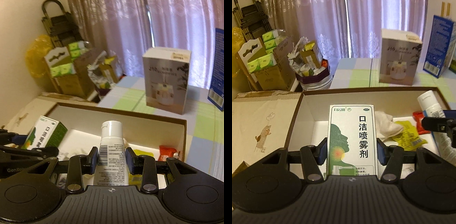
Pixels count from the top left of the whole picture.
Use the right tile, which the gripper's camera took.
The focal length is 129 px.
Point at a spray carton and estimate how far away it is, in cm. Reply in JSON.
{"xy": [352, 139], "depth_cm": 11.9}
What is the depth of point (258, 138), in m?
0.618
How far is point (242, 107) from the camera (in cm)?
81.6
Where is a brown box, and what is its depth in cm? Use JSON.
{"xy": [293, 118], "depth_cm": 22.8}
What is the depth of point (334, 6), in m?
0.984
